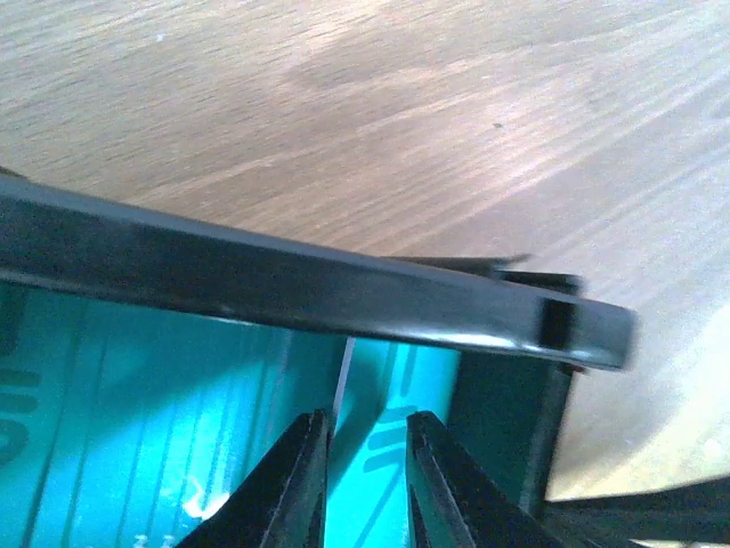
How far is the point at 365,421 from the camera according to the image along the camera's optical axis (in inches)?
4.95

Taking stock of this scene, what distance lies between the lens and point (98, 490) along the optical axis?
0.107 meters

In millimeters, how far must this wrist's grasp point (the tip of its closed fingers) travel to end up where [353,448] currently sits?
33

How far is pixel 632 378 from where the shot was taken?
0.177 meters

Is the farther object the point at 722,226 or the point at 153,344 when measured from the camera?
the point at 722,226

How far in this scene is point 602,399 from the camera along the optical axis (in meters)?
0.173

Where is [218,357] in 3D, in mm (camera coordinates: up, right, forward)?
(-20, -37, 114)

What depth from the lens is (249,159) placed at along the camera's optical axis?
123 millimetres

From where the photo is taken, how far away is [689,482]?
0.193m

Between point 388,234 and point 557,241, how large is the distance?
0.066 metres

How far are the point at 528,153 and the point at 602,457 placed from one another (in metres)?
0.121

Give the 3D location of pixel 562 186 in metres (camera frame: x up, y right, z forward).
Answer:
(0.033, 0.071, 0.159)

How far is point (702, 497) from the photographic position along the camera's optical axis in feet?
0.406

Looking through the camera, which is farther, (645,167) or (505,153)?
(645,167)

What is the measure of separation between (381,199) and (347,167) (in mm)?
14

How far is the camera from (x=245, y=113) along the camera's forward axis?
121 mm

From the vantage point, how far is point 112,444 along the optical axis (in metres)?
0.108

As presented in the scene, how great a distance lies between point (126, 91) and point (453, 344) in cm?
10.4

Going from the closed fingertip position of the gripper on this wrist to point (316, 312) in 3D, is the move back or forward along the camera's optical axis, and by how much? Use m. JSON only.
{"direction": "back", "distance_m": 0.039}

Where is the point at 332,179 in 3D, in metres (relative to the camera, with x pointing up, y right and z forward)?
(0.029, -0.009, 0.131)

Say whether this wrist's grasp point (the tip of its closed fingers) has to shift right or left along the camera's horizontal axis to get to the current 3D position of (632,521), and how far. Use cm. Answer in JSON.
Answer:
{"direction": "right", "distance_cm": 7.7}

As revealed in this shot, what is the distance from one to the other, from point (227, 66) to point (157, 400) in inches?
3.48

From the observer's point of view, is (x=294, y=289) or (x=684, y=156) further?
(x=684, y=156)

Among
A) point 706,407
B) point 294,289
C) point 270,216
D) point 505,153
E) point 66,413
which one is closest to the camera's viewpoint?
point 294,289

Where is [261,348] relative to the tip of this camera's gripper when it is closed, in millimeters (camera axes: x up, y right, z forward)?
(16, -27, 22)

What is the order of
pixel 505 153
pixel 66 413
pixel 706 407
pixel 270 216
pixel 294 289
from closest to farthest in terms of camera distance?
pixel 294 289
pixel 66 413
pixel 270 216
pixel 505 153
pixel 706 407

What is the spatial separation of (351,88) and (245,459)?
0.354 feet
